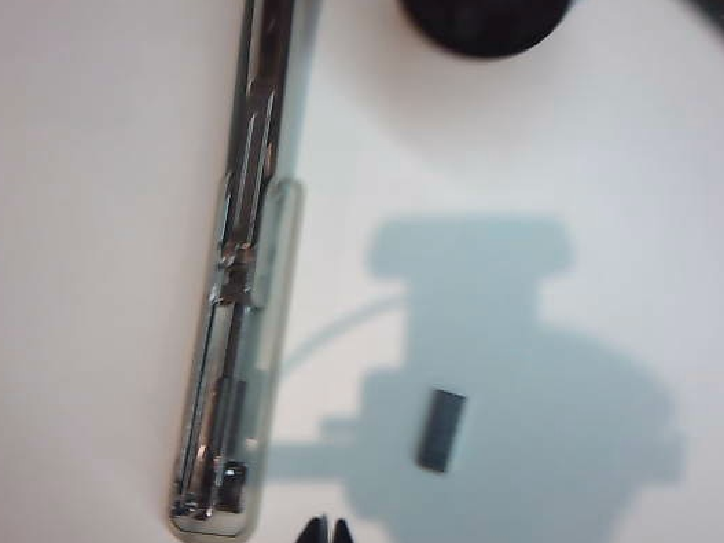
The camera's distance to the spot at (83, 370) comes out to 281 mm.
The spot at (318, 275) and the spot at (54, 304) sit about 118 mm from each other.
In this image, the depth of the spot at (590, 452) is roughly 266 mm.
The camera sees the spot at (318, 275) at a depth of 280 mm.
